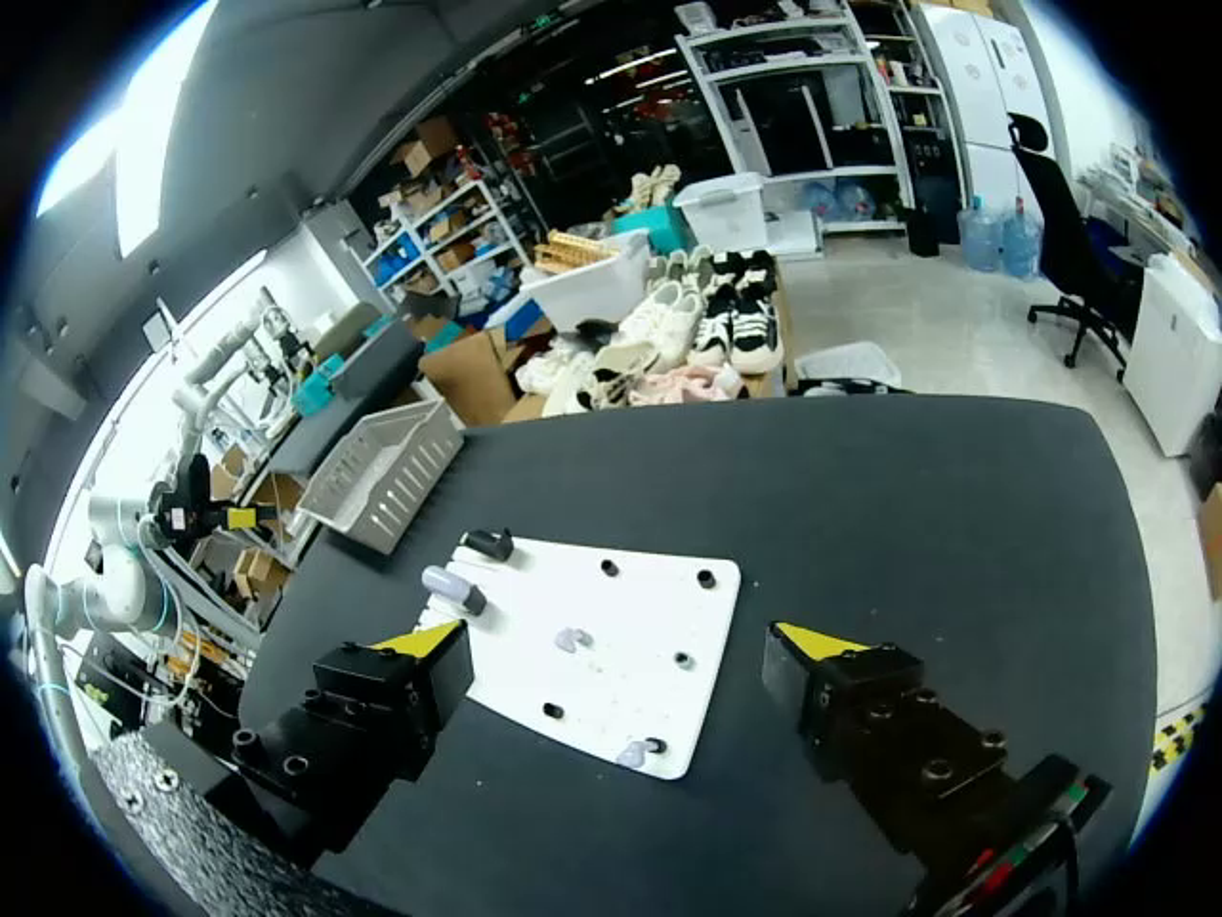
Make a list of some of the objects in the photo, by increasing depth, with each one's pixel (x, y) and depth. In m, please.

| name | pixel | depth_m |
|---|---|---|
| white board | [590, 650] | 0.278 |
| grey plastic basket | [373, 482] | 0.683 |
| white sneaker | [673, 339] | 0.912 |
| white plastic bin | [724, 214] | 1.078 |
| white plastic bin | [608, 289] | 1.129 |
| cardboard box | [468, 373] | 1.599 |
| cardboard box | [449, 224] | 2.896 |
| cardboard box | [459, 253] | 3.262 |

